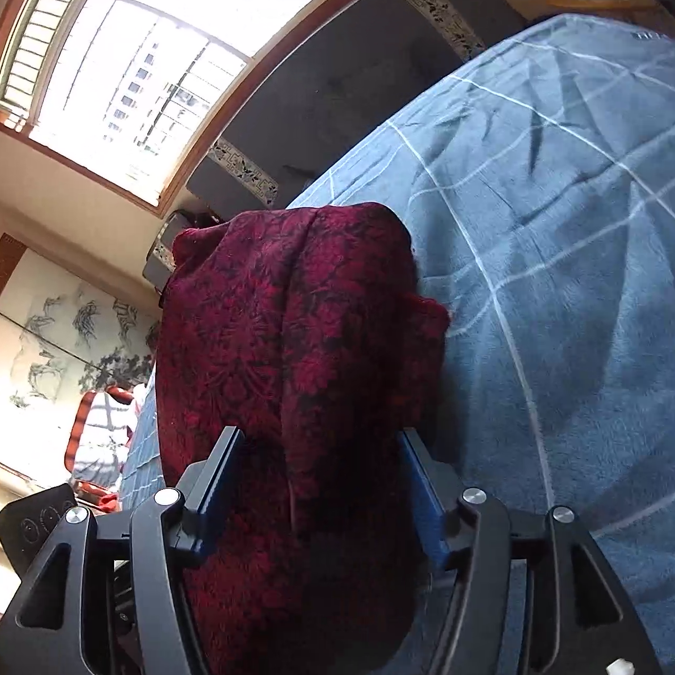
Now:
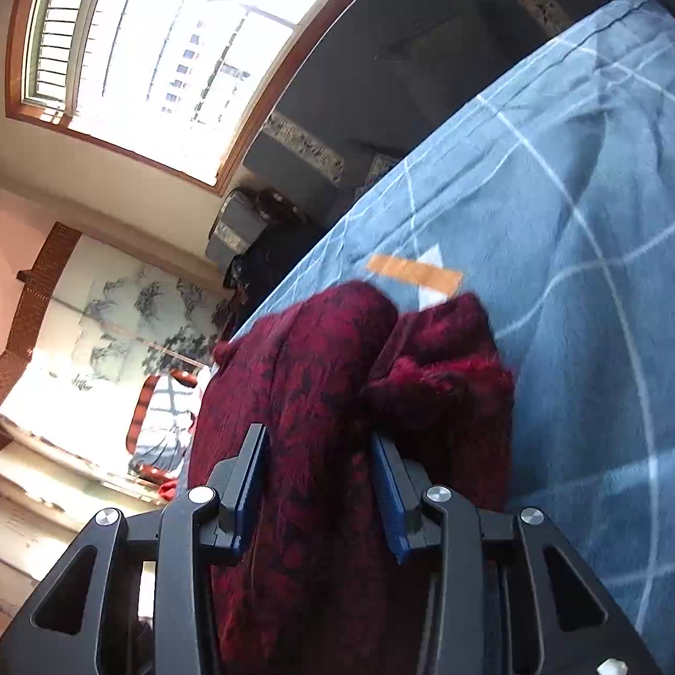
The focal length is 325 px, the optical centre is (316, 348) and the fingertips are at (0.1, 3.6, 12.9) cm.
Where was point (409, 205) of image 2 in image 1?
[330, 196]
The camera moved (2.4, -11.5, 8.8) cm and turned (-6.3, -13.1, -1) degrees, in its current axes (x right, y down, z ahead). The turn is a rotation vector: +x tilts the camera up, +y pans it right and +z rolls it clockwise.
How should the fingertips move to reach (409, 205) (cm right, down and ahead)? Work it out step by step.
In image 1: (330, 196)
Lens distortion: too large to triangulate
Depth: about 28.3 cm
Right of the camera: about 9.0 cm
Down from the camera: about -13.8 cm
From the fingertips = (right, down, depth) - fingertips = (9.0, -13.8, 28.3) - (0.1, 3.6, 12.9) = (8.9, -17.4, 15.4) cm
Between the fingers? no
